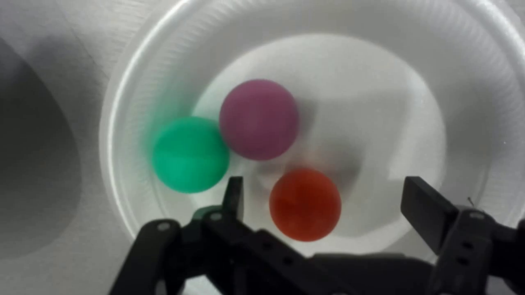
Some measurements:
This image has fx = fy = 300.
1. Sweeping the gripper from the image's right edge toward its left edge, which object does it meet first, the orange ball at (305, 205) or the green ball at (191, 155)?
The orange ball
2. If the green ball at (191, 155) were moved to the other side of the orange ball at (305, 205), which way would it travel in the picture, right or left?
Right
